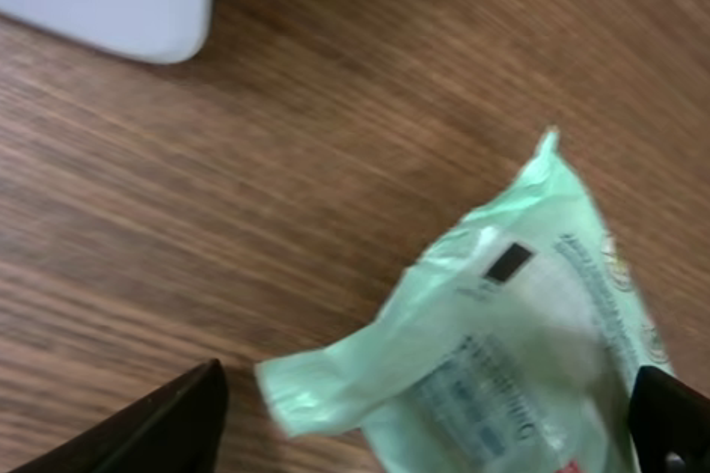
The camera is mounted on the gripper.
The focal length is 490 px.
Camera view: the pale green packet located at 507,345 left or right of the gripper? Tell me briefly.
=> Right, no doubt.
